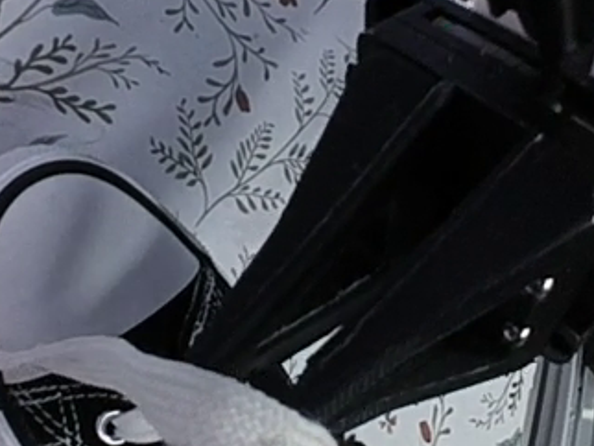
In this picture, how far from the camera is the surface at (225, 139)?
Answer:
24.7 cm
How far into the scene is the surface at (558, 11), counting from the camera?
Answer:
8.6 cm
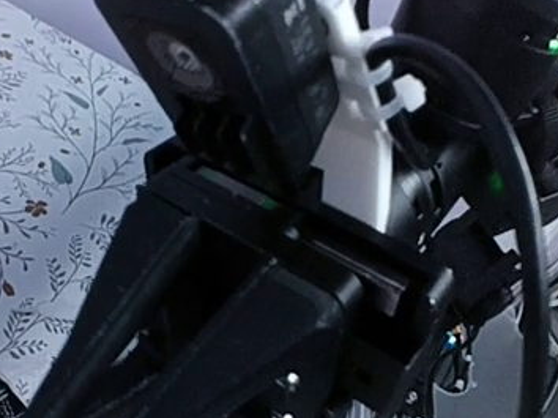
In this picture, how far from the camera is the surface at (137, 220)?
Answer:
14.0 cm
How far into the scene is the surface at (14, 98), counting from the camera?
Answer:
43.7 cm
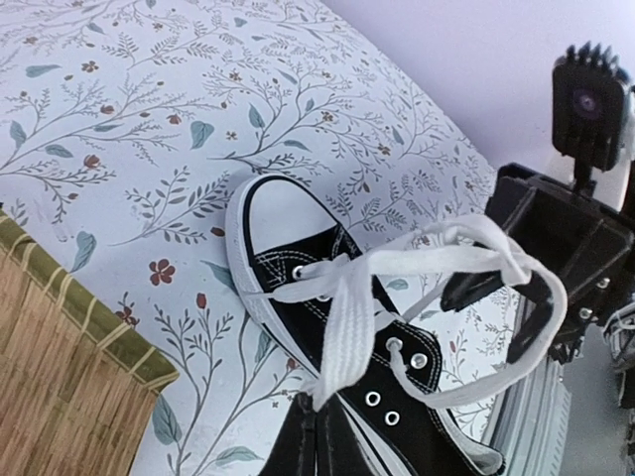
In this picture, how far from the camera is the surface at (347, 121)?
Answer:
36.3 cm
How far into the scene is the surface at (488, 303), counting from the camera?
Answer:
33.2 cm
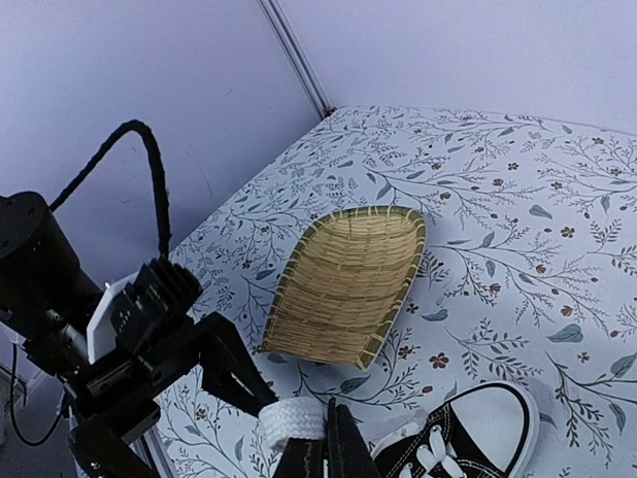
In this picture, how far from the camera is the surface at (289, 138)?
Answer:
86.2 cm
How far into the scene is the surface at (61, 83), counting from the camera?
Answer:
50.2 cm
